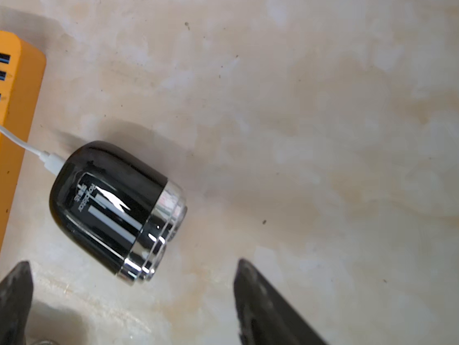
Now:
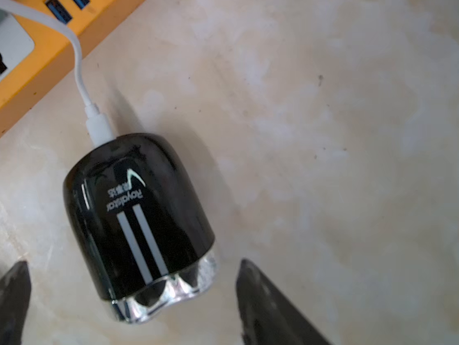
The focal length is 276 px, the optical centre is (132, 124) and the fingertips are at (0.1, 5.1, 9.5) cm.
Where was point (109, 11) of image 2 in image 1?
[17, 90]
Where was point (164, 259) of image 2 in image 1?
[134, 218]
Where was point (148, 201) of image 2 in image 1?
[100, 186]
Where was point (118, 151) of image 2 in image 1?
[76, 170]
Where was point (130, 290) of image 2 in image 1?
[125, 254]
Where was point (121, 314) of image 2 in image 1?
[134, 277]
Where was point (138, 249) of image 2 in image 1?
[114, 223]
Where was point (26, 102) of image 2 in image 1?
[6, 181]
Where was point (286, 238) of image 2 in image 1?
[239, 146]
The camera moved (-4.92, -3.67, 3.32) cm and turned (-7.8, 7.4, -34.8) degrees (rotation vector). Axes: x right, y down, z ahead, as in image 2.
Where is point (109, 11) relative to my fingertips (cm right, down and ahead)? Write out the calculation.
In image 1: (17, 90)
Lens distortion: small
Without the rotation = (17, 90) rotated by (7.8, -7.4, 34.8) degrees = (26, -28)
Shift in x = 26 - 109 = -83 px
Pixels from centre = 26 - 132 = -106 px
Depth = (focal length · move right - pixels from centre · move ahead) / shift = (276 · (-4.92) - (-106) · 3.32) / (-83) = (-1357.92 - (-351.92)) / (-83) = -1006 / (-83) = 12.1 cm
Right of the camera ≈ -1.0 cm
Down from the camera ≈ -4.6 cm
Offset = (right, down, depth) - fingertips = (-1.0, -4.6, 12.1) - (0.1, 5.1, 9.5) = (-1.1, -9.7, 2.6) cm
Would the fingertips close on that exact spot? no
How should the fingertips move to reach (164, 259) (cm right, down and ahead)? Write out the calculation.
In image 1: (134, 218)
Lens distortion: small
Without the rotation = (134, 218) rotated by (7.8, -7.4, 34.8) degrees = (58, 155)
Shift in x = 58 - 164 = -106 px
Pixels from centre = 58 - 132 = -74 px
Depth = (focal length · move right - pixels from centre · move ahead) / shift = (276 · (-4.92) - (-74) · 3.32) / (-106) = (-1357.92 - (-245.68)) / (-106) = -1112.24 / (-106) = 10.5 cm
Right of the camera ≈ 1.2 cm
Down from the camera ≈ 4.8 cm
Offset = (right, down, depth) - fingertips = (1.2, 4.8, 10.5) - (0.1, 5.1, 9.5) = (1.1, -0.3, 1.0) cm
Would the fingertips close on that exact spot? maybe
